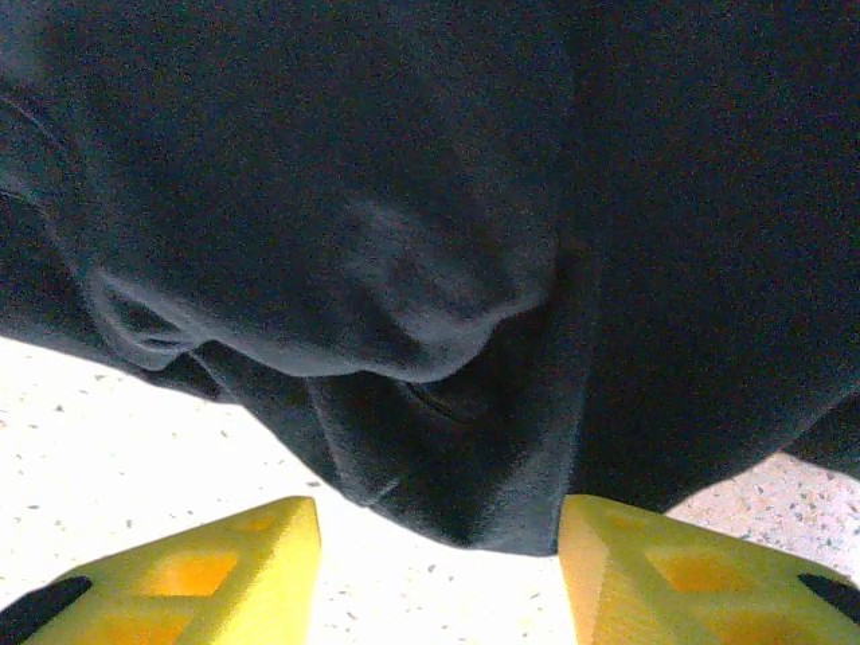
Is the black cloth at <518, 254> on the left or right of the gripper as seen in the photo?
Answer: right
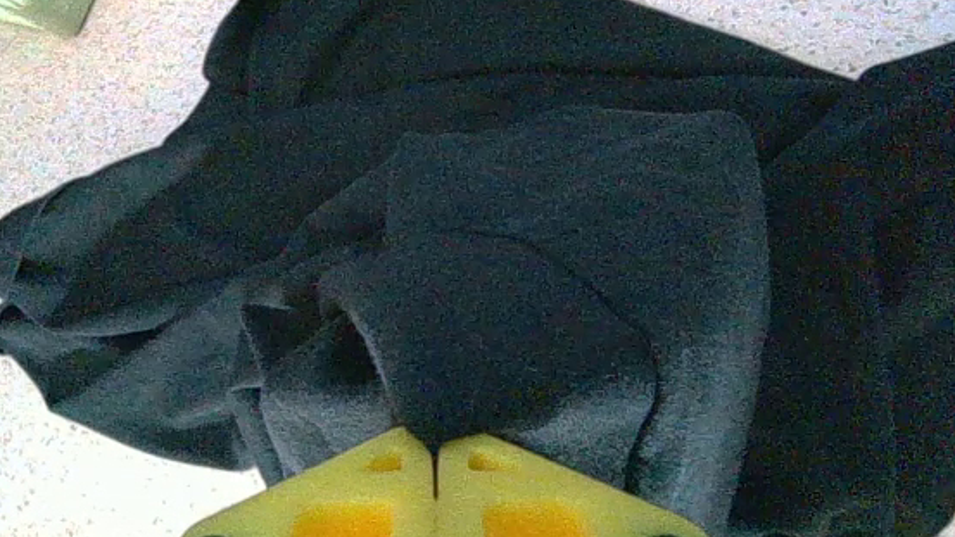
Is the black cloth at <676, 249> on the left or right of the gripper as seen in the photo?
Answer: right
